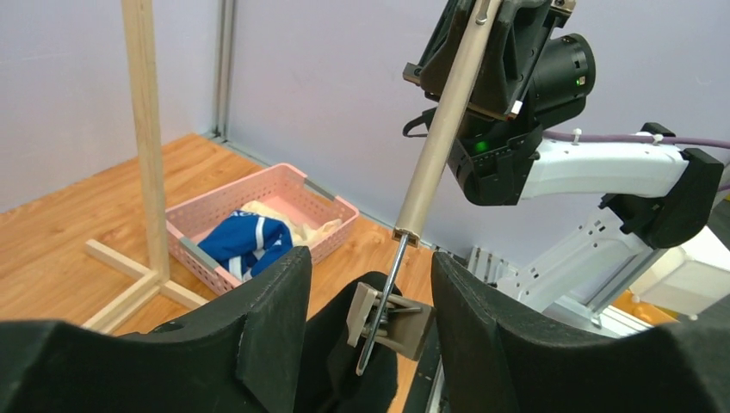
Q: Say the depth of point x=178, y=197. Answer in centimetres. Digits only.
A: 73.3
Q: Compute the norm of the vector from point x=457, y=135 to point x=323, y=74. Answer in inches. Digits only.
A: 22.2
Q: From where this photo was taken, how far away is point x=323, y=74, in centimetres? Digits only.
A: 82.7
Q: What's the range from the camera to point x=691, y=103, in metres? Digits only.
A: 0.599
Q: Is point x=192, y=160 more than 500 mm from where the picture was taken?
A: yep
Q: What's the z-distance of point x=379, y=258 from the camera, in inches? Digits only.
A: 30.2
